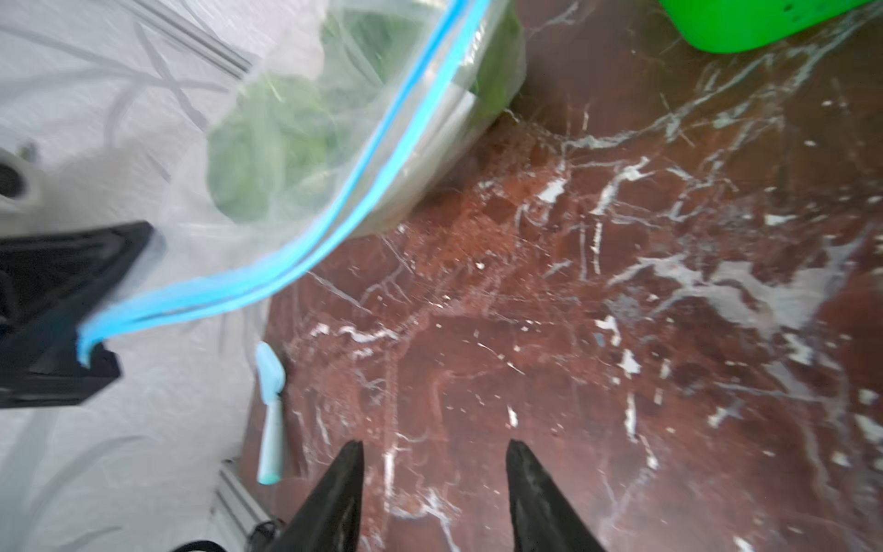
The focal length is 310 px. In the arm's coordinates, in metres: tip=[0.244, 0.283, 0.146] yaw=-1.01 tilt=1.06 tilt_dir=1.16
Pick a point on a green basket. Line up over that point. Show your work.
Green basket: pixel (722, 25)
Spot straight below the gripper: (592, 428)
Offset right in the image ~ 0.102 m
Offset up in the image ~ 0.183 m
Image right, in the arm's axes = (cos(yaw), sin(yaw)) = (cos(-1.01), sin(-1.01)) = (0.532, -0.847)
Image up, in the arm's axes = (-sin(yaw), cos(yaw)) = (0.847, 0.532)
Move = offset right * image right + offset up * image up = 0.102 * (0.532, -0.847) + 0.183 * (0.847, 0.532) = (0.209, 0.011) m
New position = tip + move = (0.244, 0.283) + (0.209, 0.011) = (0.453, 0.294) m
Length of the move = sqrt(0.209**2 + 0.011**2) = 0.209 m
Lined up already (within 0.02 m)? 0.209 >= 0.02, so no
